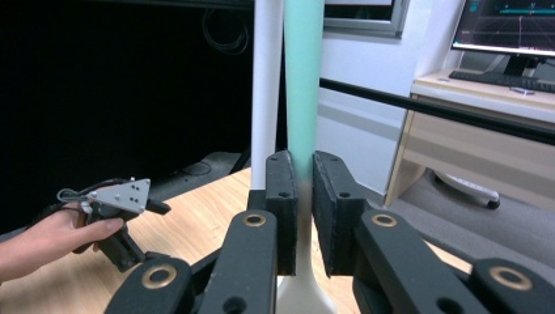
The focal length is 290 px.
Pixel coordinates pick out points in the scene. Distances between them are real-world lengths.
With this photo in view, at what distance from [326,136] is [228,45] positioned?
2.703 ft

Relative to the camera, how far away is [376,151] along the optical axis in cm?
161.6

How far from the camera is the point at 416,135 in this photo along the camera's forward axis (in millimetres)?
1443

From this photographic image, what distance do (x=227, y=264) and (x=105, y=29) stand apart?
1.54 metres

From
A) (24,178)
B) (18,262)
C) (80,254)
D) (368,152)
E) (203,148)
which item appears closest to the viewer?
(18,262)

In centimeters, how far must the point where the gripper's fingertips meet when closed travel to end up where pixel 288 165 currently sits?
1.9

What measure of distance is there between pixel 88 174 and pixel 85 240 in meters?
1.30

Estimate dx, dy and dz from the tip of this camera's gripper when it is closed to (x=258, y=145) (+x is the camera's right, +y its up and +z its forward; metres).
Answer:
(-0.023, 0.015, 0.112)

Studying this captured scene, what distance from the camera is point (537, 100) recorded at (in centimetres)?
109.6

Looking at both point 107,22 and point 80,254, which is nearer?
point 80,254

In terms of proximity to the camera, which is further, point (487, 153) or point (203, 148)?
point (203, 148)

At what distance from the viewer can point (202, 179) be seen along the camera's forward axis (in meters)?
1.91

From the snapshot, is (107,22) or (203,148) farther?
(203,148)

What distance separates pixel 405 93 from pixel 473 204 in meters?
0.89

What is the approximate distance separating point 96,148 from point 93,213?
1.25 metres

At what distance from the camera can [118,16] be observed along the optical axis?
4.173 ft

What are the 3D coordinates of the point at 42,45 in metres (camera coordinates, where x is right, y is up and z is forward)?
(-0.935, 0.446, 1.127)

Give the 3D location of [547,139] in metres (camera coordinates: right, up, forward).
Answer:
(0.812, 0.052, 0.848)

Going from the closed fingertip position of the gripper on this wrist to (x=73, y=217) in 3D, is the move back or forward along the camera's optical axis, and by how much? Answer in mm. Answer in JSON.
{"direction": "forward", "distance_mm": 267}

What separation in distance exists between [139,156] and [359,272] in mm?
1736

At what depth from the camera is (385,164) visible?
1592 mm

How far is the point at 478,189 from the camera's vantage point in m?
1.65

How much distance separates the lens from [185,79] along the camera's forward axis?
1.62m

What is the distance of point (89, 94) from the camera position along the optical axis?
4.313ft

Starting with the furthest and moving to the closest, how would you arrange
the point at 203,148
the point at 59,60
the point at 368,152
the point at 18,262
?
the point at 203,148
the point at 368,152
the point at 59,60
the point at 18,262

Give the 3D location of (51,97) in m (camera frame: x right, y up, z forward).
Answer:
(-0.971, 0.255, 1.216)

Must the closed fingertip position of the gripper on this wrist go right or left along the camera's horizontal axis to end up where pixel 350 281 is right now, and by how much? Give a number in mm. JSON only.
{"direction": "right", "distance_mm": 110}
